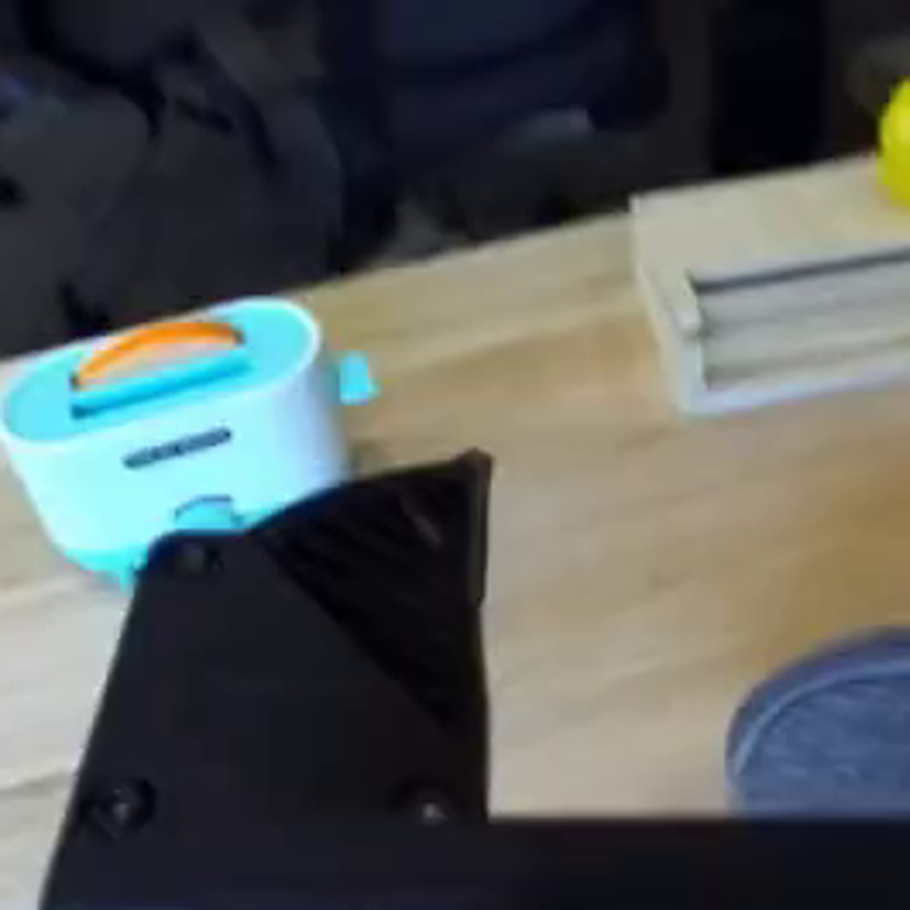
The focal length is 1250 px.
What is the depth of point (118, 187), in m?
2.155
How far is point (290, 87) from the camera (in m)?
1.660
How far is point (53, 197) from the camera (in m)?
2.161
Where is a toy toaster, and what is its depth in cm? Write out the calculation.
Location: (166, 427)
Edges: (29, 495), (327, 354)
Apparent span = sqrt((327 - 29)**2 + (495 - 354)**2) = 330 px
Real span ~ 13.4 cm
Distance = focal length * real span / apparent span = 1250 * 13.4 / 330 = 50.8 cm
